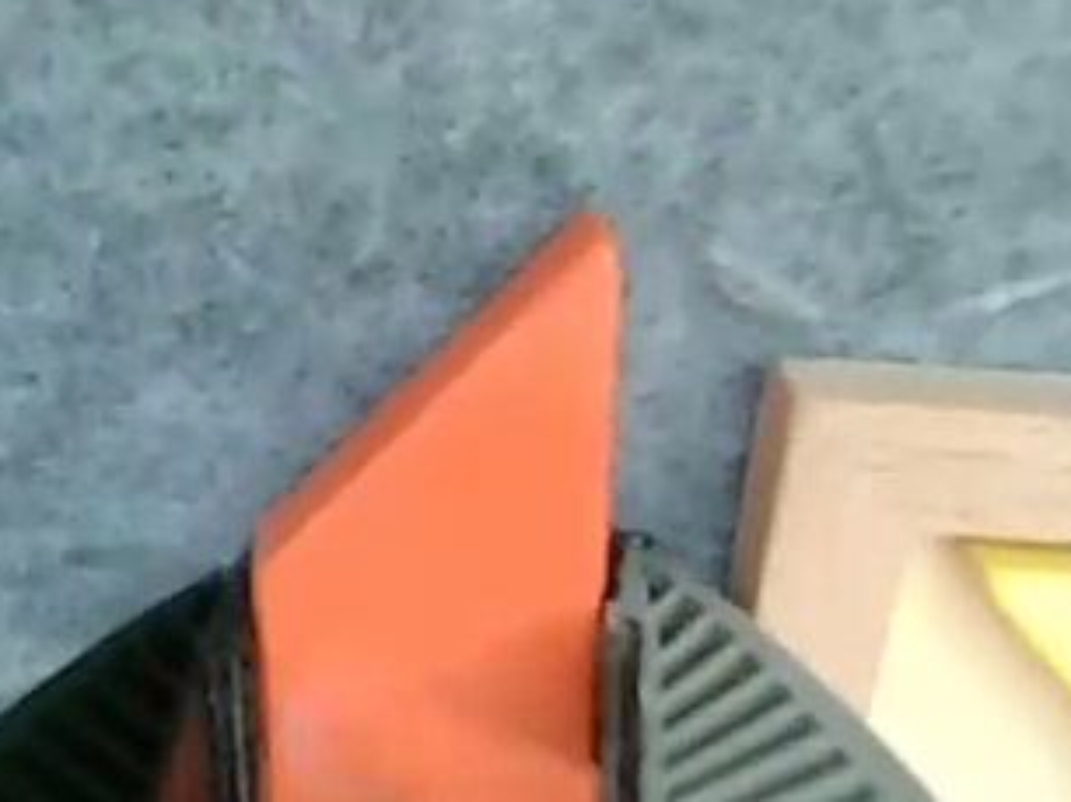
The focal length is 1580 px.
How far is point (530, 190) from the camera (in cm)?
11.0
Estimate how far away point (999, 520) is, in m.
0.11
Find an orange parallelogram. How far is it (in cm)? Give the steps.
Location: (432, 572)
Edge pixels: (256, 642), (591, 658)
Apparent size = √((591 − 256)² + (658 − 642)²) = 335 px
Physical size ≈ 2.5 cm
Distance from the camera = focal length × physical size ÷ apparent size = 1580 × 2.5 ÷ 335 = 11.8 cm
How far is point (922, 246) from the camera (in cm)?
11.2
